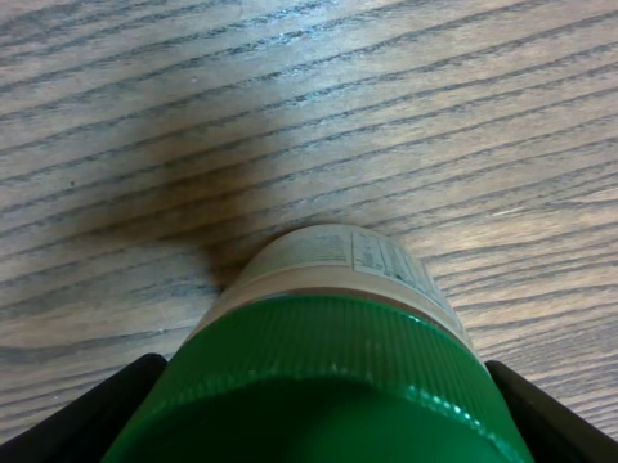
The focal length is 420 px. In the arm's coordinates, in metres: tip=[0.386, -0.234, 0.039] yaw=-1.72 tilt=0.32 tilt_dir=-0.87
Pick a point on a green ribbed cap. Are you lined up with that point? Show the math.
Green ribbed cap: pixel (323, 360)
Spot straight below the gripper: (291, 303)
Offset right in the picture ≈ -0.006 m, ignoring height (the point only appears right of the landing spot because of the viewpoint)
Offset up in the picture ≈ 0.022 m, ignoring height (the point only appears below the landing spot because of the viewpoint)
Picture right, in the arm's axes = (cos(yaw), sin(yaw)) = (cos(-1.72), sin(-1.72)) = (-0.149, -0.989)
Picture up, in the arm's axes = (-sin(yaw), cos(yaw)) = (0.989, -0.149)
Move = offset right × picture right + offset up × picture up = -0.006 × (-0.149, -0.989) + 0.022 × (0.989, -0.149) = (0.023, 0.003) m
Target = tip + move = (0.386, -0.234) + (0.023, 0.003) = (0.409, -0.231) m
Distance to move = √(0.023² + 0.003²) = 0.023 m
Lined up (within 0.02 m)? 0.023 ≥ 0.02, so no
